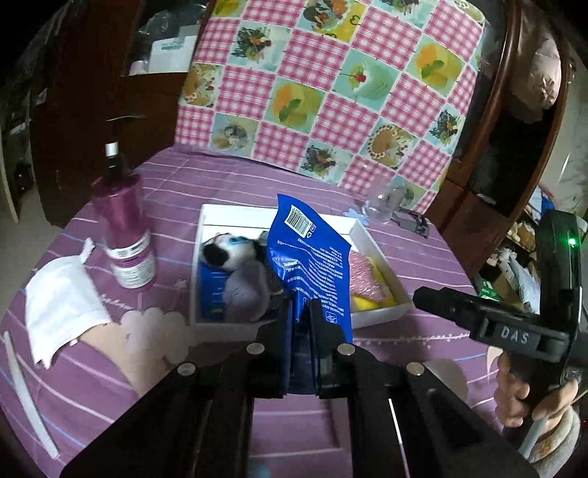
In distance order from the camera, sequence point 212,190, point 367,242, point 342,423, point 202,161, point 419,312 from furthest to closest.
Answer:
point 202,161 > point 212,190 > point 367,242 > point 419,312 > point 342,423

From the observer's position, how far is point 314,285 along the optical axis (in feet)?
0.488

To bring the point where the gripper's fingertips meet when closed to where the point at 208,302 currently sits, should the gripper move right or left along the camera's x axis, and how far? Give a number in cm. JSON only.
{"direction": "left", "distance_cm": 9.9}

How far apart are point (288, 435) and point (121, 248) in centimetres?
23.4

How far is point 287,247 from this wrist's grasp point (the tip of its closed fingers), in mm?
41

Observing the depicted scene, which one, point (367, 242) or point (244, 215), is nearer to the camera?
point (244, 215)

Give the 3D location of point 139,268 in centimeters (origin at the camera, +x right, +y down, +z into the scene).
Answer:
(-17.0, 2.3, 19.5)

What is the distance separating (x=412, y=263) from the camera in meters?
0.416

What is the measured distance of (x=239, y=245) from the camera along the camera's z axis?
228mm

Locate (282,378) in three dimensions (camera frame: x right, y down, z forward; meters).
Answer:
(-0.006, 0.047, 0.071)

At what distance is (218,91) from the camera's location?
1.373 feet

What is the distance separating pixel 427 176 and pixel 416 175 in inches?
1.42

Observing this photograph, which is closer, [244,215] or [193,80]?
[244,215]

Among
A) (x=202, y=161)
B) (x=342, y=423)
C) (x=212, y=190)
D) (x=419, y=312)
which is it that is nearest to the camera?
(x=342, y=423)

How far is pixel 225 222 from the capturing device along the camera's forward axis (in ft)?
1.103

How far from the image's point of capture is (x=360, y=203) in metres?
0.555

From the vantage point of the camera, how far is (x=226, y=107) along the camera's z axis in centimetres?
45.1

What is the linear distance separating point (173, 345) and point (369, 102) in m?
0.552

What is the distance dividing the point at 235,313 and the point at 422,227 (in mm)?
505

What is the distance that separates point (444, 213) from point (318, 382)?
763 mm

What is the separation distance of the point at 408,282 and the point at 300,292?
0.985 feet

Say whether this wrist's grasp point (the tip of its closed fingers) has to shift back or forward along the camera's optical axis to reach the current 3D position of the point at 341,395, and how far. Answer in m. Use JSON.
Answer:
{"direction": "back", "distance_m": 0.062}

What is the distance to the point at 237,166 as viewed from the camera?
524mm

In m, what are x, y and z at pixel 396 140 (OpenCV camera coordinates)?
(0.236, -0.259, 0.468)

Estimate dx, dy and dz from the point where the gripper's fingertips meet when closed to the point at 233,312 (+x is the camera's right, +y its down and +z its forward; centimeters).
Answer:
(-6.1, 2.7, 6.9)

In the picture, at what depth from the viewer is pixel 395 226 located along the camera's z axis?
518mm

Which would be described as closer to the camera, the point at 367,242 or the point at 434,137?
the point at 367,242
